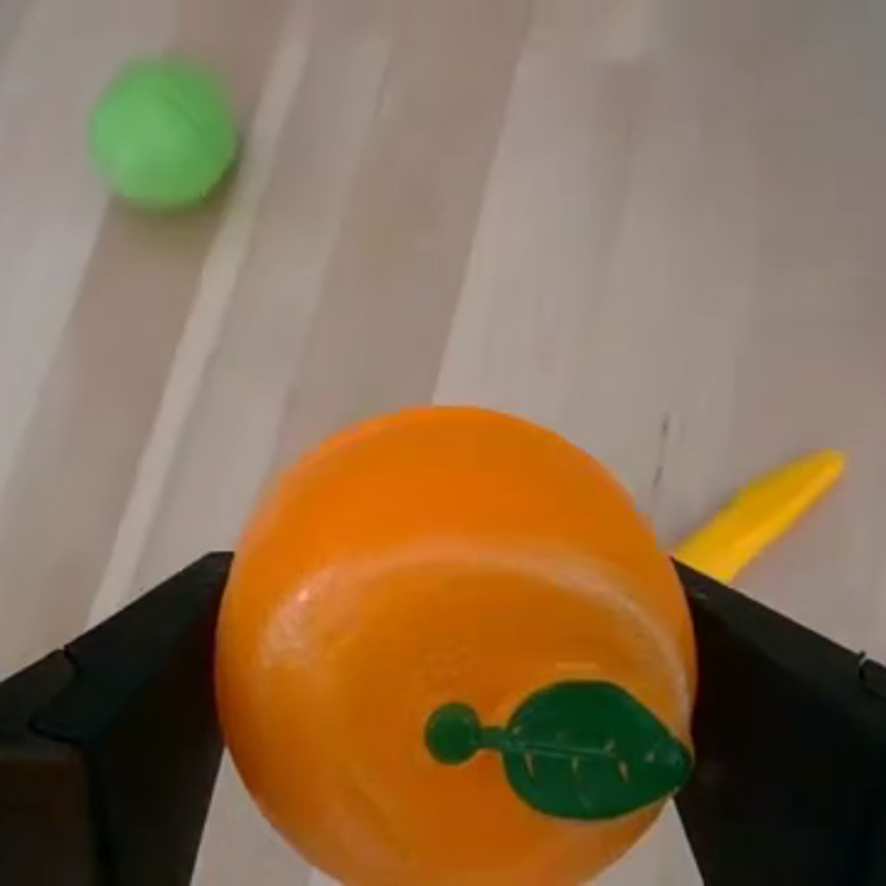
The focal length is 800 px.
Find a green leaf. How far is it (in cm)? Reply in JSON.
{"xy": [596, 761], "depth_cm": 7.1}
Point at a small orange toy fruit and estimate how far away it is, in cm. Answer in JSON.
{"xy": [454, 628], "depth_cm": 7.2}
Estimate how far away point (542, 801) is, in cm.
7.2
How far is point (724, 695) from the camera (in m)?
0.081
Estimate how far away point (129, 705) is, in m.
0.063
